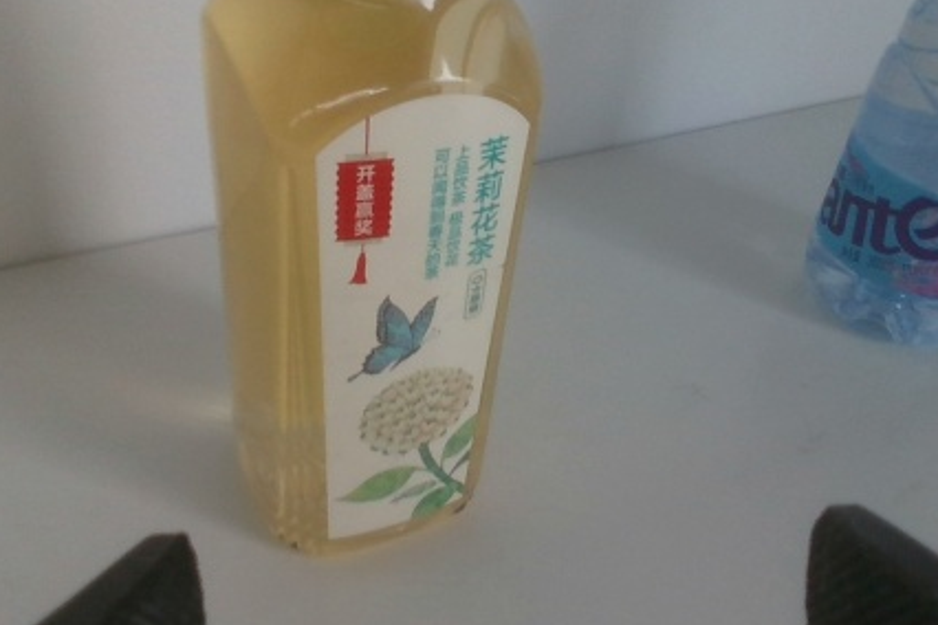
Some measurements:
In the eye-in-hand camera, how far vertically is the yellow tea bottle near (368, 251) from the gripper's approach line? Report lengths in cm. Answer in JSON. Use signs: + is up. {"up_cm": 1.7}
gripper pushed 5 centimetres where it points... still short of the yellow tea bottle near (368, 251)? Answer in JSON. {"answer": true}
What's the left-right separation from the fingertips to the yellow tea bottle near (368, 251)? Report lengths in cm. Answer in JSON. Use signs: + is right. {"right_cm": -2.5}
